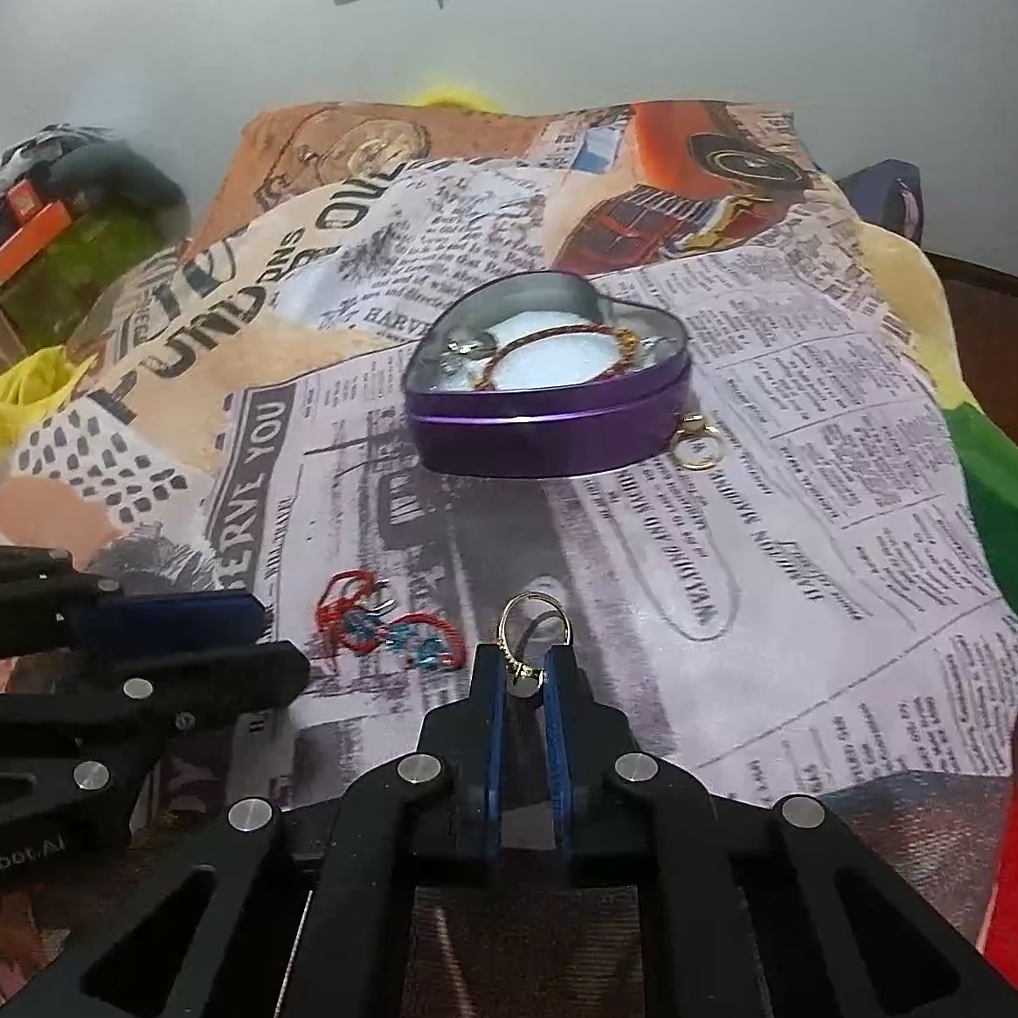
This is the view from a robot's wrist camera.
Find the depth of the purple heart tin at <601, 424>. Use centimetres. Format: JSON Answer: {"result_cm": 16.4}
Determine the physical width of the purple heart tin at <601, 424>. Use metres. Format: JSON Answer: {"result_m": 0.095}
